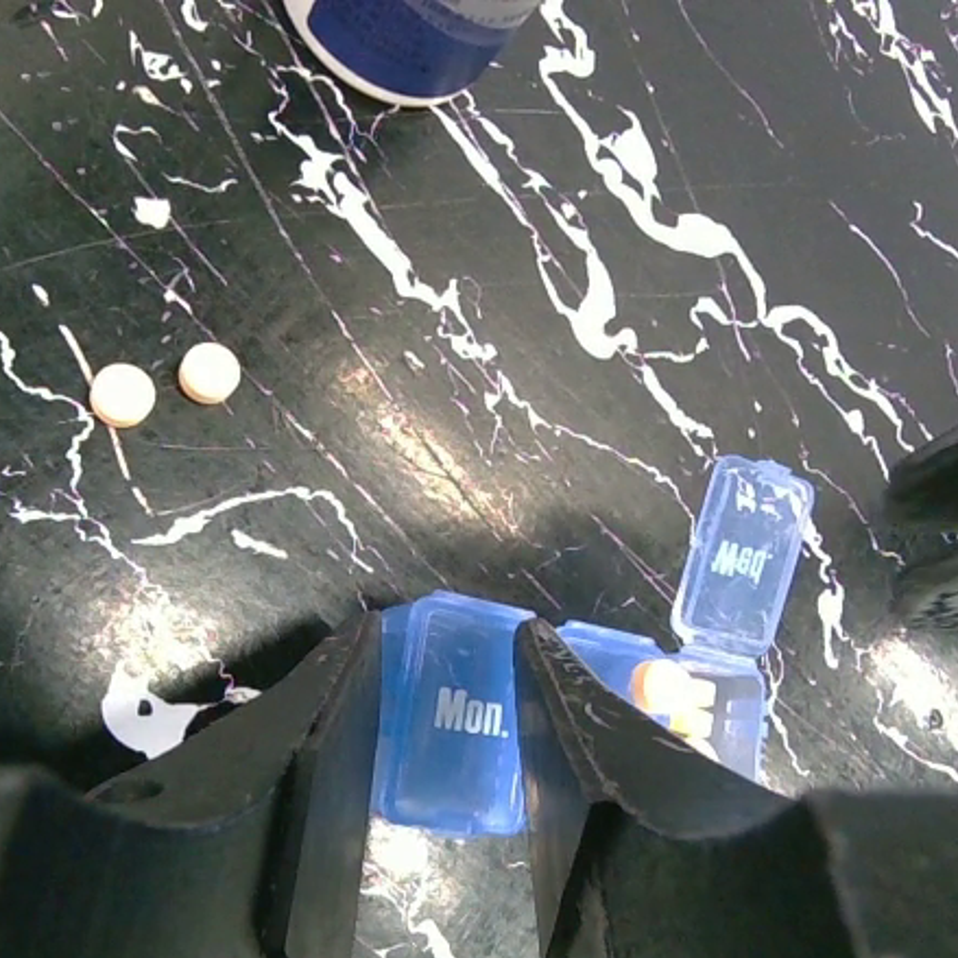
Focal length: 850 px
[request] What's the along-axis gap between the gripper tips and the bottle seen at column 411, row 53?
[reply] 9.8 cm.
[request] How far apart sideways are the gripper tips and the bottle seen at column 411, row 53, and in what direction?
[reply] 0.7 cm to the left.
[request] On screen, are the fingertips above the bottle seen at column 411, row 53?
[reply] No.
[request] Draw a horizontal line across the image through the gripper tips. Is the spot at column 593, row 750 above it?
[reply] No.
